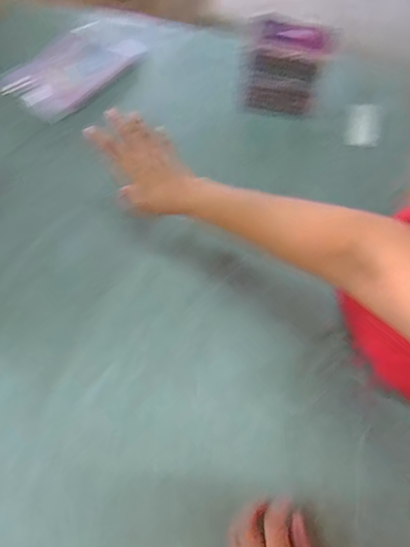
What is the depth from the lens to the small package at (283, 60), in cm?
64.8
